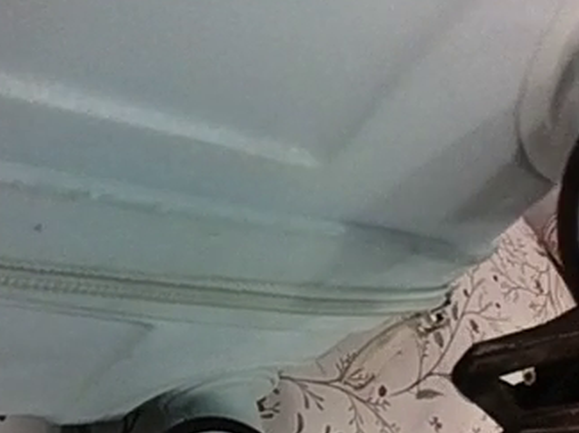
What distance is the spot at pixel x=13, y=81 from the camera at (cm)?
Approximately 6.9 cm.
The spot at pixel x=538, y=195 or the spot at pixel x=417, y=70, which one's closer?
The spot at pixel x=417, y=70.
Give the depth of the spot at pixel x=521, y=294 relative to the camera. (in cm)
Approximately 53.8 cm.
